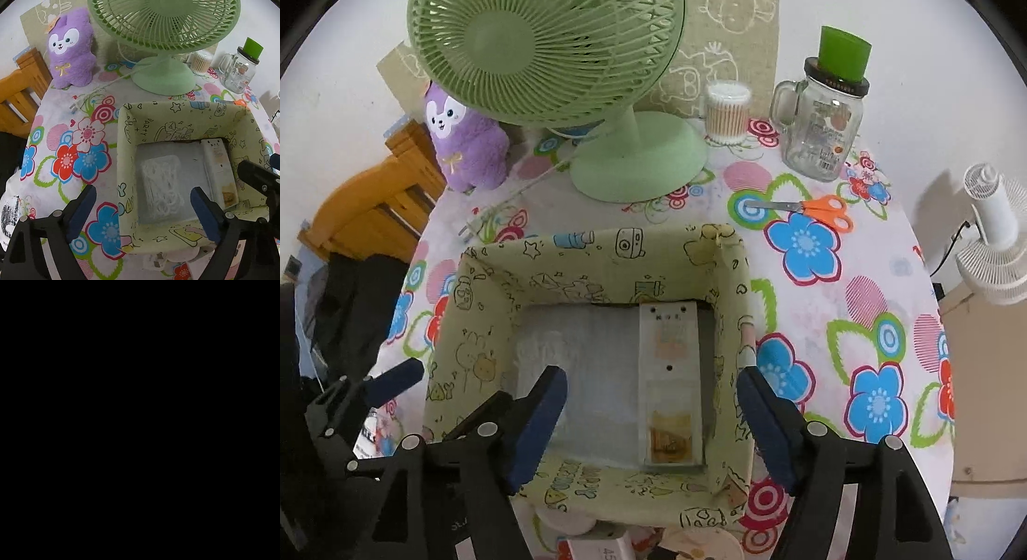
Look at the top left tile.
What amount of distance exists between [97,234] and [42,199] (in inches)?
4.88

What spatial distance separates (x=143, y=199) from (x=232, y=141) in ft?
0.59

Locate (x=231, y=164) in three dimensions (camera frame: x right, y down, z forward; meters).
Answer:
(0.163, 0.040, 0.192)

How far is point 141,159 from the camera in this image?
0.20 metres

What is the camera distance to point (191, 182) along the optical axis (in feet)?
0.63

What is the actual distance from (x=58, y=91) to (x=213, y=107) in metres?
0.38

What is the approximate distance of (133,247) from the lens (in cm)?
8.1

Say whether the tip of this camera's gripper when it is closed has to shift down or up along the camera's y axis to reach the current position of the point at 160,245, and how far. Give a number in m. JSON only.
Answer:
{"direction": "down", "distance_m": 0.042}

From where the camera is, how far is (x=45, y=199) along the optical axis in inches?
7.07

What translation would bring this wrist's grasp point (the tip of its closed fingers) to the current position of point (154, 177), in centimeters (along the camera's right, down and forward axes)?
(1.8, 0.8, 5.1)

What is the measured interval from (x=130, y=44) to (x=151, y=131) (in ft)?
0.50

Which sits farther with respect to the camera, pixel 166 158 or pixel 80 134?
pixel 80 134

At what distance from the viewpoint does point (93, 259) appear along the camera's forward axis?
0.14 m

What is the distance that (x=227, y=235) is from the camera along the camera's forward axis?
0.146 ft

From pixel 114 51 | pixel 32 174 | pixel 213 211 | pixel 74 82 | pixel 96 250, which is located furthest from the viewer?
pixel 114 51

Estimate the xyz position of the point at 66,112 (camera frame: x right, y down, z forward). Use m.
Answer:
(-0.172, -0.068, 0.270)

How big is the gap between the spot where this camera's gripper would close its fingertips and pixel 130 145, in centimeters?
4.3

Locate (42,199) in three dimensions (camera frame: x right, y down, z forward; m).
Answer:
(-0.186, 0.107, 0.178)

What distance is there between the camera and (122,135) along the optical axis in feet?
0.42

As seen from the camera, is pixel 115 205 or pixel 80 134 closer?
pixel 115 205

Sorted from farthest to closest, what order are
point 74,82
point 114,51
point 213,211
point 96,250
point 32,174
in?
point 114,51, point 74,82, point 32,174, point 96,250, point 213,211

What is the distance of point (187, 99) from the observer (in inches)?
11.21

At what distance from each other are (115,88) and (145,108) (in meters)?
0.19

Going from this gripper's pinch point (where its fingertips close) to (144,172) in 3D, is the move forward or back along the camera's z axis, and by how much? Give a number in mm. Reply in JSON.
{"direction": "forward", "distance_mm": 57}

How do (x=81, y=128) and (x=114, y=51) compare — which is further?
(x=114, y=51)

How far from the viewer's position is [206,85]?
31.8 cm

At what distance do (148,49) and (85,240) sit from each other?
331 millimetres
